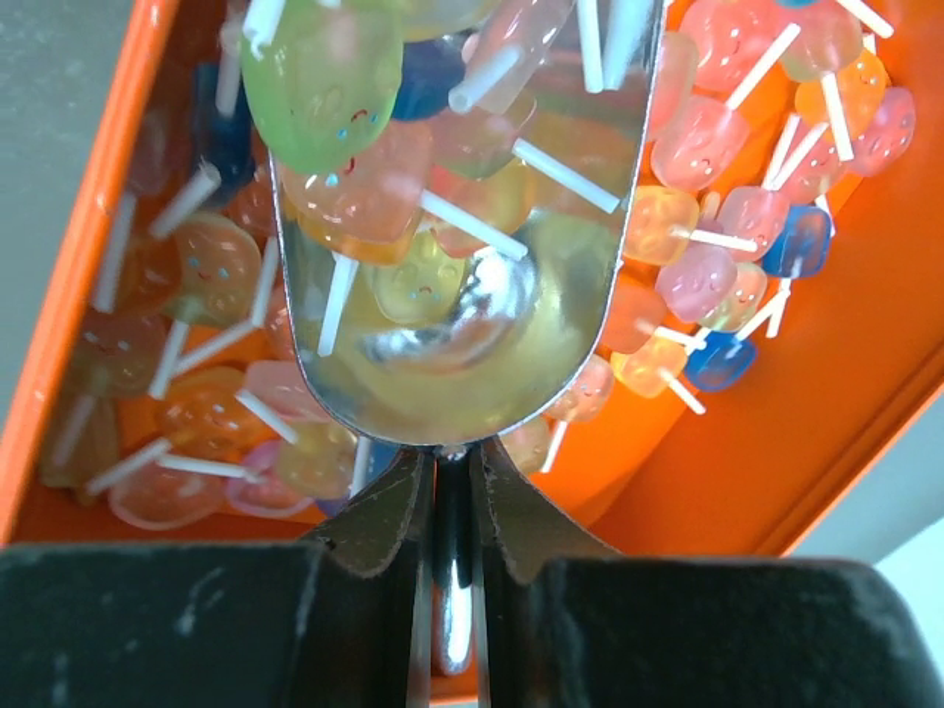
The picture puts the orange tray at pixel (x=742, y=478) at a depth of 18.6 centimeters.
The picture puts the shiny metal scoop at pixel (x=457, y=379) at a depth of 11.6 centimeters.
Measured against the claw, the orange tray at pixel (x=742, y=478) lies right.
